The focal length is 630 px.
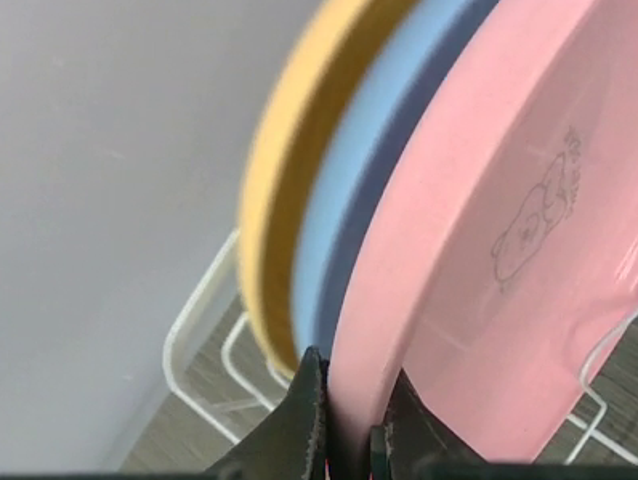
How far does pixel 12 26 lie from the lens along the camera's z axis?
9.75 inches

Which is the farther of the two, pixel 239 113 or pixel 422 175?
pixel 239 113

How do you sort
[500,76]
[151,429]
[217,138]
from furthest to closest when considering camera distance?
[151,429], [217,138], [500,76]

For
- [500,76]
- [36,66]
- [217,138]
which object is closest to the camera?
[500,76]

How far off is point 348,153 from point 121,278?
0.23m

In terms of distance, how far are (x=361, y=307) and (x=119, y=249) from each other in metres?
0.26

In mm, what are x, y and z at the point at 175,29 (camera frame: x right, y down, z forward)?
(-64, -95, 299)

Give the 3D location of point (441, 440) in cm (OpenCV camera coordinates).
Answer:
(1.8, 2.9, 8.8)

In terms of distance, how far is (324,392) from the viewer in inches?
4.43

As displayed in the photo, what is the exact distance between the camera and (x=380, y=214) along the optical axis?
101 mm

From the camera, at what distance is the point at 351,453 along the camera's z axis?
0.11 m

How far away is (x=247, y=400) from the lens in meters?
0.37

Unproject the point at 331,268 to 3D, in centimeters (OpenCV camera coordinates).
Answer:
(0.3, 0.8, 16.4)

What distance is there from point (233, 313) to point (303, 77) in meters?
0.25

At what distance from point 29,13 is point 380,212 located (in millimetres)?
205

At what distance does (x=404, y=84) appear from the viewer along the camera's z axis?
6.01 inches

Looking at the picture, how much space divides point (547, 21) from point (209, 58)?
0.25m

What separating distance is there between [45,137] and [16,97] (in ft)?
0.07

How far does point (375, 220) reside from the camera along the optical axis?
102 millimetres

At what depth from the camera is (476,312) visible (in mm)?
170

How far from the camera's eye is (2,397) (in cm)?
33.4

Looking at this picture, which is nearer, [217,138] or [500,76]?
[500,76]

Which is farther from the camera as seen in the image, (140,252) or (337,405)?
(140,252)
